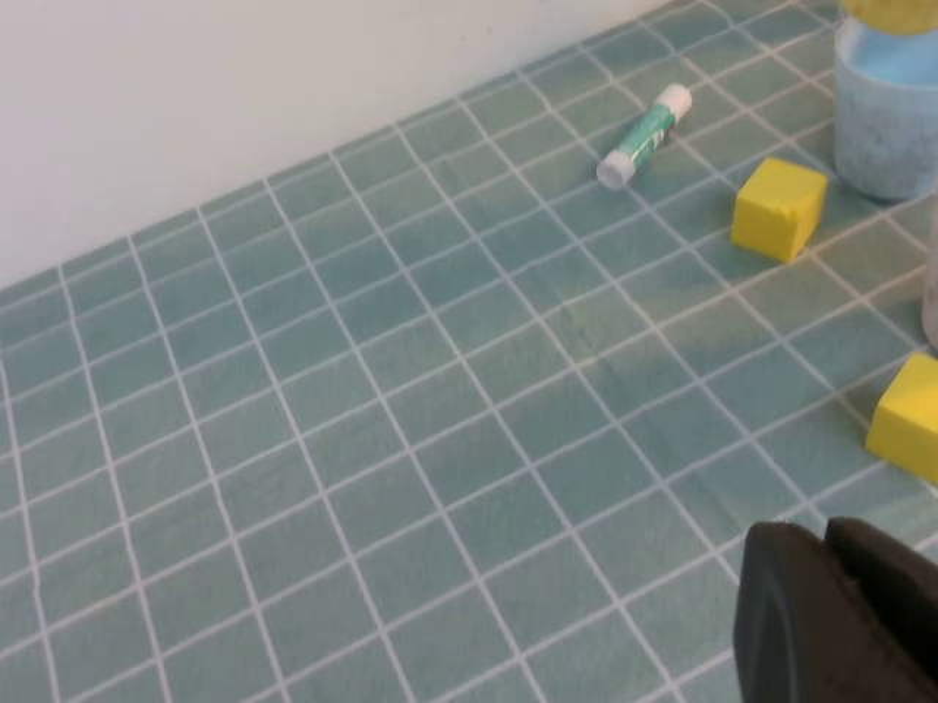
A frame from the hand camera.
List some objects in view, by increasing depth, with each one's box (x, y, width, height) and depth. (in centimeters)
1. light blue cup: [835, 18, 103, 183], 43.2 cm
2. yellow cube: [731, 158, 97, 104], 46.0 cm
3. white and teal tube: [597, 85, 95, 104], 55.9 cm

